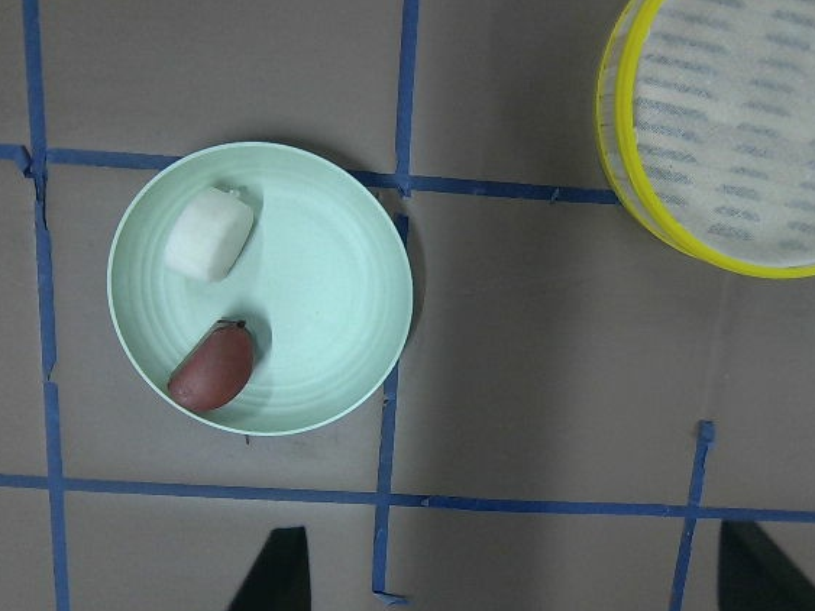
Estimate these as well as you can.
Gust hitting the brown bun seen at (213, 367) on its centre-facing side: would it move left or right in the photo?
left
If your backpack had only a little room left, which would be easier to squeeze in: the brown bun seen at (213, 367) or the plate seen at (330, 301)?
the brown bun
